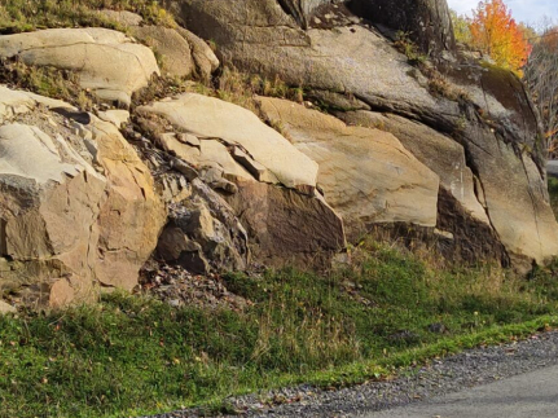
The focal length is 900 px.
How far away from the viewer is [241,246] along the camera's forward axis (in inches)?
446

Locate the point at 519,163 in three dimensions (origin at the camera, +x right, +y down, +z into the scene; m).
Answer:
(4.29, -0.81, 16.22)

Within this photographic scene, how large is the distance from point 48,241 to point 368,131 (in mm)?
6469

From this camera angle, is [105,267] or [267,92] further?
[267,92]

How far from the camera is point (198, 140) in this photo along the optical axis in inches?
466

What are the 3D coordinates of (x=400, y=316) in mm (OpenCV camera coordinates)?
(1529, 1355, 11374)

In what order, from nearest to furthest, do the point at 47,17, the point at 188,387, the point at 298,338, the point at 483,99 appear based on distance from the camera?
1. the point at 188,387
2. the point at 298,338
3. the point at 47,17
4. the point at 483,99

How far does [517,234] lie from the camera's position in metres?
15.0

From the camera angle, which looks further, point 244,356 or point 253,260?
point 253,260

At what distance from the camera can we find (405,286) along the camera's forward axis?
12.2 meters

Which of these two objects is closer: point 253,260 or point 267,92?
point 253,260

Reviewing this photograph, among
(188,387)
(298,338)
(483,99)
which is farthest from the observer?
(483,99)

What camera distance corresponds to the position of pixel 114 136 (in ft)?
35.9

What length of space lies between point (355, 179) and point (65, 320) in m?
5.76

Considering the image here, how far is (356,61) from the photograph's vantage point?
15.5m

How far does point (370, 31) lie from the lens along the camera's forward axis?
16.5 meters

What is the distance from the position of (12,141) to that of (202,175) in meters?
2.57

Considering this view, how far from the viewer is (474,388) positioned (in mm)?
7164

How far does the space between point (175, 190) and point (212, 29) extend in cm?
462

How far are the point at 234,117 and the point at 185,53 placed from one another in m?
1.83

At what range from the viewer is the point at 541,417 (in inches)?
246

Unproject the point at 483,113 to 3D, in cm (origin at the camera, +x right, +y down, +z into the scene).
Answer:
(362, -170, 1609)

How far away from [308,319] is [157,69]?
465 centimetres
